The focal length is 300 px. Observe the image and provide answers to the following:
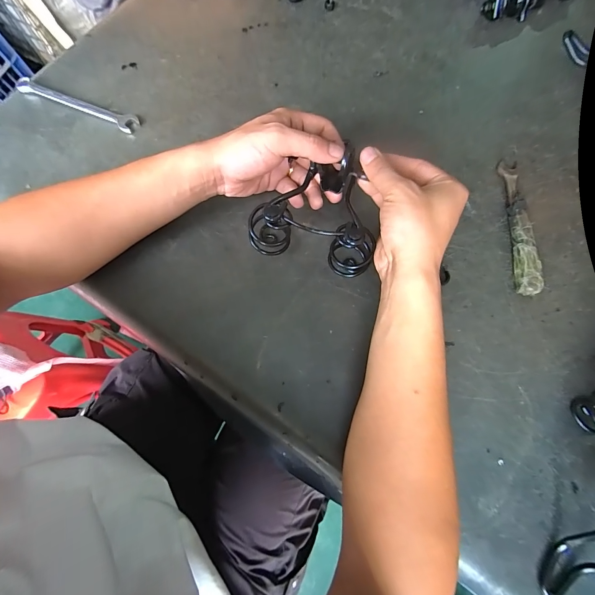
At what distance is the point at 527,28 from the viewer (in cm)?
43.4

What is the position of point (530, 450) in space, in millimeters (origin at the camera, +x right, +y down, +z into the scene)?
(222, 146, 289)

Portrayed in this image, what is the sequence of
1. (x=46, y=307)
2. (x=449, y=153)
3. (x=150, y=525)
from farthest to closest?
(x=46, y=307) → (x=449, y=153) → (x=150, y=525)

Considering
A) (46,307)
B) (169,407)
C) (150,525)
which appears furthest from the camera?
(46,307)

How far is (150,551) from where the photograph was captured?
32.8 cm

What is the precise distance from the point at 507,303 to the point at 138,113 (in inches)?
19.76

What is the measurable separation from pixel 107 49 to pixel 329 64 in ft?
1.00

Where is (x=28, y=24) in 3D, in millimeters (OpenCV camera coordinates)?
(-900, -913, 1013)

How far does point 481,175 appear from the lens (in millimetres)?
373

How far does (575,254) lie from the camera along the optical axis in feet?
1.12

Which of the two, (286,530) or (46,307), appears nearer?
(286,530)

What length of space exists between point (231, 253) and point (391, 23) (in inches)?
16.32

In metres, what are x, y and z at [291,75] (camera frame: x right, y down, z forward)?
(-0.009, -0.304, 0.414)

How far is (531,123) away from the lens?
0.39 metres

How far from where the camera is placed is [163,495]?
36.3 cm

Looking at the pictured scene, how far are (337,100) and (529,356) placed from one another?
38.3 cm

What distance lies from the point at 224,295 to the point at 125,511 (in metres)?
0.27

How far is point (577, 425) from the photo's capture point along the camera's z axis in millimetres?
295

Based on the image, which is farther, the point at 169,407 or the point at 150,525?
the point at 169,407

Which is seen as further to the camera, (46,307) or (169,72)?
(46,307)

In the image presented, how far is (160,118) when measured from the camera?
0.39 m

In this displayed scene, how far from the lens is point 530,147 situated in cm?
38.1

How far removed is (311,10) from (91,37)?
12.32 inches
